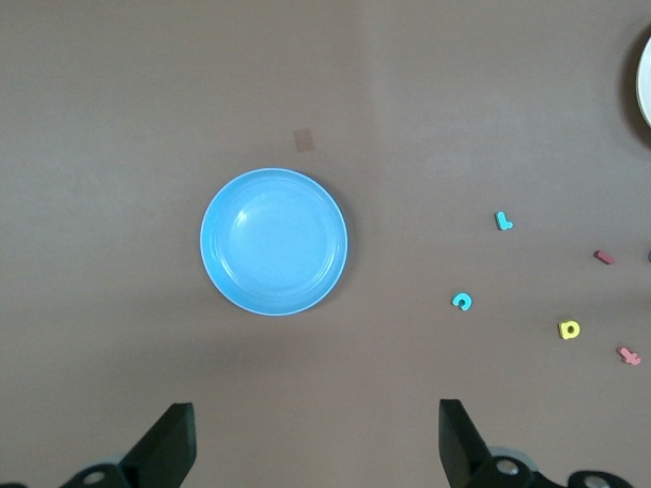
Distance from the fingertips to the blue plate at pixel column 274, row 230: 42.6 cm.
